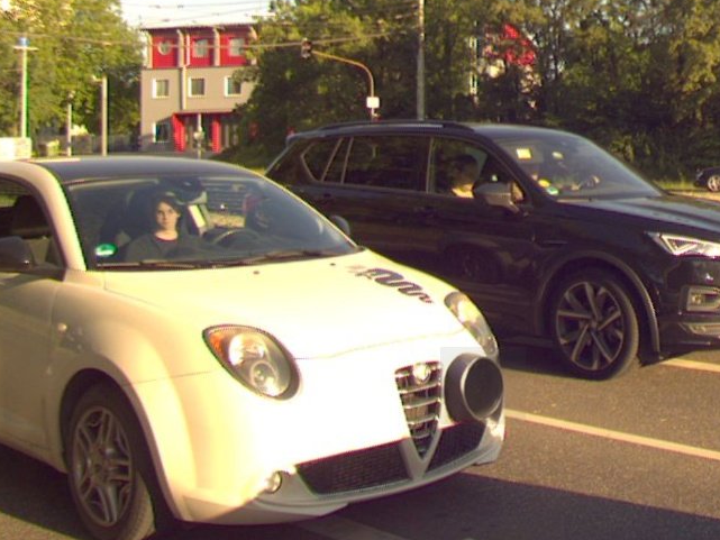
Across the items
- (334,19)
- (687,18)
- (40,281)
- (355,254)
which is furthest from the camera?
(334,19)

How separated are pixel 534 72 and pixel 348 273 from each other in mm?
51424

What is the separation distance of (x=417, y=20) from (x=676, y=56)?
18.4 metres

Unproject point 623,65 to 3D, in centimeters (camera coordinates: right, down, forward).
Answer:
(1458, -1089, 6016)

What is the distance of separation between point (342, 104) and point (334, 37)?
5.56 metres

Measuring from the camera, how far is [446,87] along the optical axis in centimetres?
6205

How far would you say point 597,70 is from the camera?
60940 mm

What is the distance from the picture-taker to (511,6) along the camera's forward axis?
178ft

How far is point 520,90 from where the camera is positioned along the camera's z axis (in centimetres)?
5927

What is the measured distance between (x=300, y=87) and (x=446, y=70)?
12385 millimetres

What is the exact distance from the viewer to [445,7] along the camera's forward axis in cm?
6177

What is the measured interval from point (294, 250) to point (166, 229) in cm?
147

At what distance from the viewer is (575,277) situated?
702cm

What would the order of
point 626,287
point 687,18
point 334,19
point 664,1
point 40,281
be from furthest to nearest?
point 334,19
point 664,1
point 687,18
point 626,287
point 40,281

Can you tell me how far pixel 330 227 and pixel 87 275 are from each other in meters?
1.41

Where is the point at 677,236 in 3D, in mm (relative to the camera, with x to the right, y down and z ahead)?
(2021, -192, 6967)

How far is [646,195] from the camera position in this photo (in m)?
8.27

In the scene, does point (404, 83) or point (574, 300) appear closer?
point (574, 300)

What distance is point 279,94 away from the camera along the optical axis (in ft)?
245

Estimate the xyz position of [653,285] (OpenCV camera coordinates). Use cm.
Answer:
(181, 11, 682)

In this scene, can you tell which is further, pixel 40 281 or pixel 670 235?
pixel 670 235

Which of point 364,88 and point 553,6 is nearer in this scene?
point 553,6

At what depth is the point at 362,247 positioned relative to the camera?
563cm
